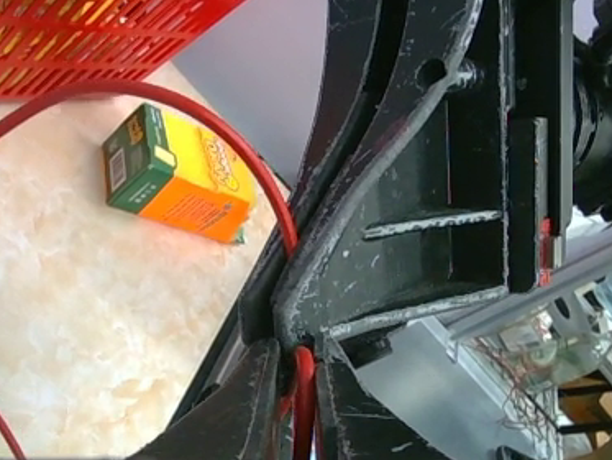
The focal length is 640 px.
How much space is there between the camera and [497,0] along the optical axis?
177 mm

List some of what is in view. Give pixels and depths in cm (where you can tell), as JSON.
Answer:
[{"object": "red cable", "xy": [301, 419]}, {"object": "small green-orange box", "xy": [173, 174], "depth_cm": 54.1}]

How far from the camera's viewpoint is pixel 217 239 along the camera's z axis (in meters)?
0.64

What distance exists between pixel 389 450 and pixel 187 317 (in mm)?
498

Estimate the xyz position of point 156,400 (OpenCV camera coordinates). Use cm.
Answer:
(-11.7, 13.3, 49.3)

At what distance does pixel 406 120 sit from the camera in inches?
6.43

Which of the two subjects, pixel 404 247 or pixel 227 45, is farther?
pixel 227 45

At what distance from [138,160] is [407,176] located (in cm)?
40.5

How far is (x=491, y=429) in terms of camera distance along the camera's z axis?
0.87 metres

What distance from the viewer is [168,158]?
545 mm

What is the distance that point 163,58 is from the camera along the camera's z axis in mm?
600

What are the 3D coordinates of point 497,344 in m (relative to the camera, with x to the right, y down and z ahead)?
(0.309, 0.185, 1.030)

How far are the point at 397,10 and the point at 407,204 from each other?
59 millimetres

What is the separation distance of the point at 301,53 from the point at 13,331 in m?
0.48

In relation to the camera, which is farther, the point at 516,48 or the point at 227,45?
the point at 227,45

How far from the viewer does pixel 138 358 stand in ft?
1.64

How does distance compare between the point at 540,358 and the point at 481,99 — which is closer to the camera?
the point at 481,99

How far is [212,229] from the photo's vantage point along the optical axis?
62.5 centimetres
